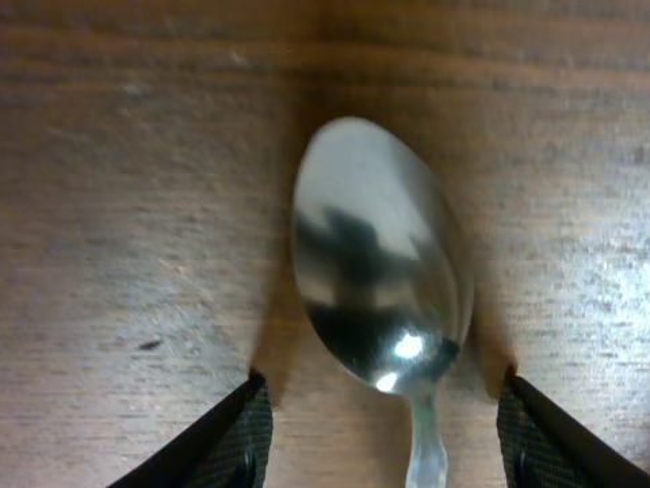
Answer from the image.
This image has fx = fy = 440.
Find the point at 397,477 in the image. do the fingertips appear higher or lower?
higher
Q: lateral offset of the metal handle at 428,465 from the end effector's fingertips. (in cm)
1.0 cm to the right
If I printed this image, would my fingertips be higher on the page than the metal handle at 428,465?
yes
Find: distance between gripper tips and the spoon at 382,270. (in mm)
about 42 mm
